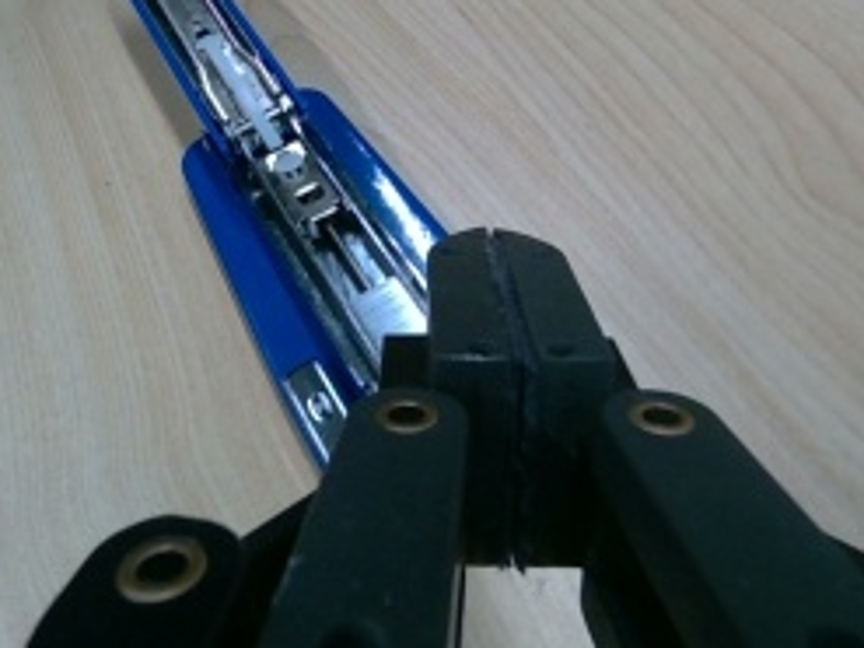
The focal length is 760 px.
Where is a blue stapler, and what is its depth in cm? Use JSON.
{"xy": [320, 229], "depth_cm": 17.7}
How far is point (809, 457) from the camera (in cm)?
16.6
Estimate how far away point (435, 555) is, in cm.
5.3
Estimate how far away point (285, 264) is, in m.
0.19
